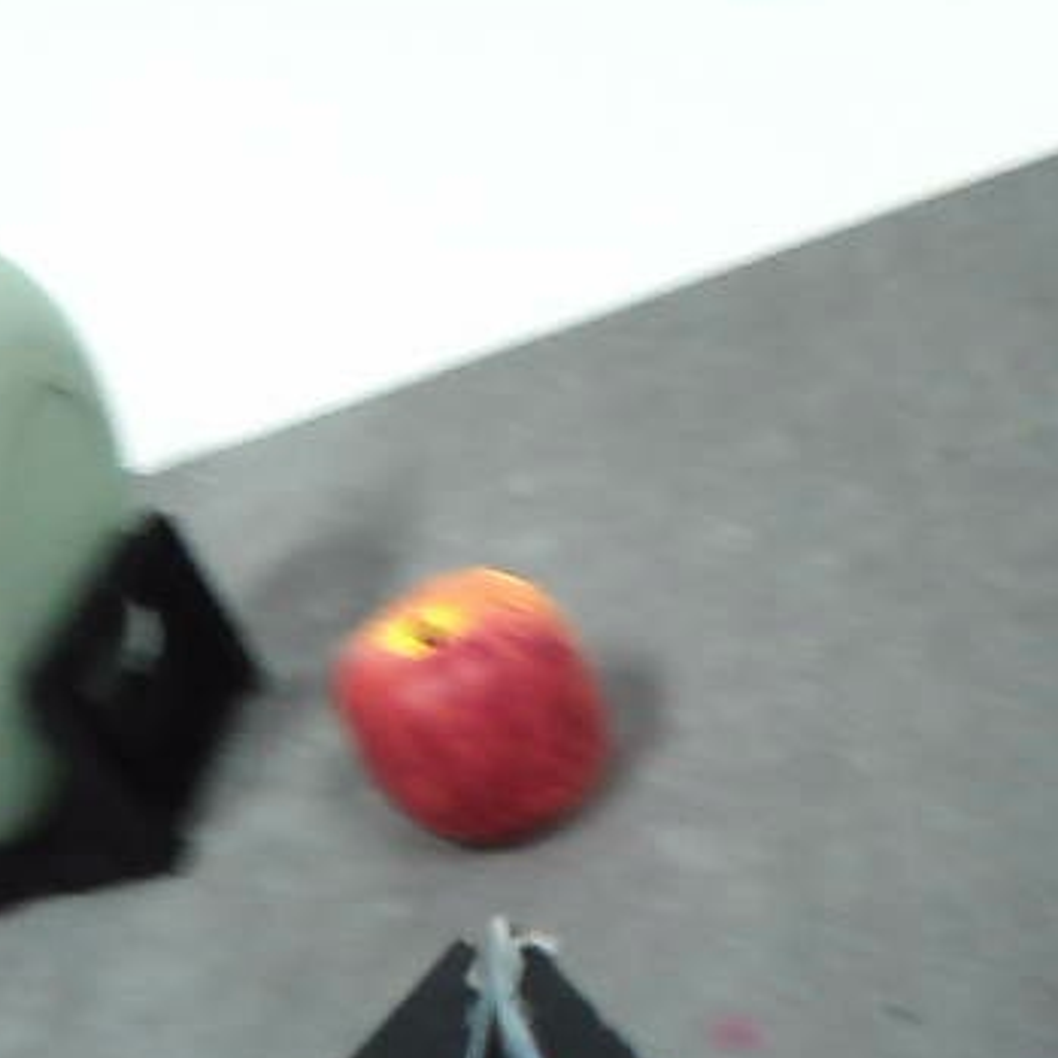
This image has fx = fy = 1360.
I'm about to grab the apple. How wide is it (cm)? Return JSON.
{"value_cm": 6.8}

